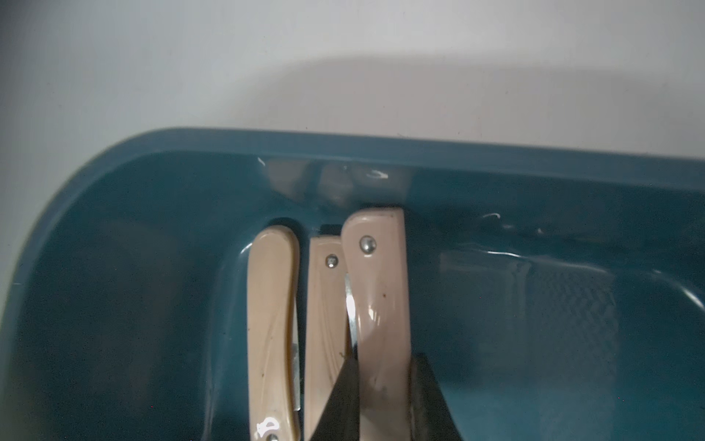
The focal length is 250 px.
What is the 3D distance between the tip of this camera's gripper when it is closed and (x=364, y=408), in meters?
0.015

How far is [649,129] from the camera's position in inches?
4.23

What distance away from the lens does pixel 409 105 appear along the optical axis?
0.399 ft

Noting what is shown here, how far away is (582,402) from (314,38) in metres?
0.198

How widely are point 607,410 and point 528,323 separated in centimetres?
4.2

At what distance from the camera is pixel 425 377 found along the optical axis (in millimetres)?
78

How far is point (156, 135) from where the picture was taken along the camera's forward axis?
6.3cm

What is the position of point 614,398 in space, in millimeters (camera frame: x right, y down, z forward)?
(101, 64, 97)

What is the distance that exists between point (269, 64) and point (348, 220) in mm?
103

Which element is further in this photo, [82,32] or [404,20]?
[82,32]

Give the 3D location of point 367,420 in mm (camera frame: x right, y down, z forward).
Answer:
(2, 59, 80)

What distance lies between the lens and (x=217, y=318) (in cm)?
11.4

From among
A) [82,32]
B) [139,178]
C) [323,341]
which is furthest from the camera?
[82,32]

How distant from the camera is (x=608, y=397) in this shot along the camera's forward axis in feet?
0.320

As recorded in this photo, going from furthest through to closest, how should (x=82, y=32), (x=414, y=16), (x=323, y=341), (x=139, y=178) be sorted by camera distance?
(x=82, y=32) > (x=414, y=16) > (x=323, y=341) > (x=139, y=178)

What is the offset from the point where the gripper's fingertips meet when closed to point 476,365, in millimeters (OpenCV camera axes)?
(43, 3, 9)

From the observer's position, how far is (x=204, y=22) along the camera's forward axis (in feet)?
0.458

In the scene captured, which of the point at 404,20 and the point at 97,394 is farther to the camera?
the point at 404,20

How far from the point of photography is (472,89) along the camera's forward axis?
118 mm

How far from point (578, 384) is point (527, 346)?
2.3 cm

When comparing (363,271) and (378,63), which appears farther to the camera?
(378,63)

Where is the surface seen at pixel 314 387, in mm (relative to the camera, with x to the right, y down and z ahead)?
(-18, 57, 93)

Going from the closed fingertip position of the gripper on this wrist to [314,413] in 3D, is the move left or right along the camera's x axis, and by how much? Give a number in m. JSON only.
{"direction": "left", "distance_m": 0.023}

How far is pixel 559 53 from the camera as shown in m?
0.115

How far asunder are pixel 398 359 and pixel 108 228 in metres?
0.094

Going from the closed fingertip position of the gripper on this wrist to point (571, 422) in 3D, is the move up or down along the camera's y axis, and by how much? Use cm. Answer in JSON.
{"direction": "down", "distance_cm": 2.2}

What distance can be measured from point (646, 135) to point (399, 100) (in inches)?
4.29
